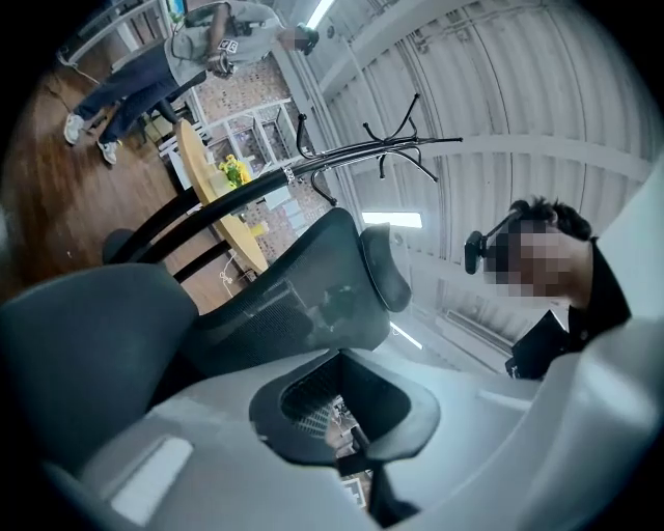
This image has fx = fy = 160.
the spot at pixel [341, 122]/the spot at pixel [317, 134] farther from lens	spot at pixel [317, 134]
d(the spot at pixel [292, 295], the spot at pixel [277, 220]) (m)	2.49
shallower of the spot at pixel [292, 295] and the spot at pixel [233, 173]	spot at pixel [292, 295]
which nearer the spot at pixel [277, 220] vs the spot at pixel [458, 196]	spot at pixel [458, 196]
